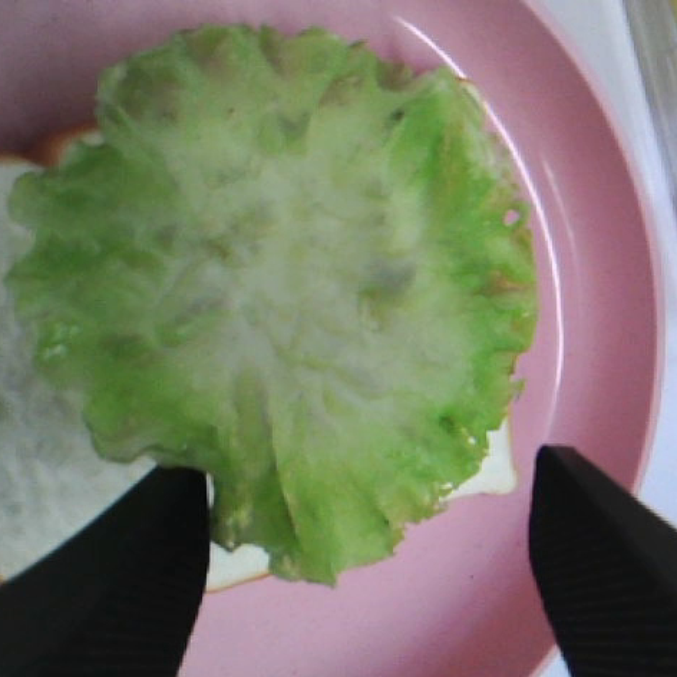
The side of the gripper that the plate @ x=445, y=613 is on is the right.
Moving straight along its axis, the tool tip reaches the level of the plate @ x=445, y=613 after 5.4cm.
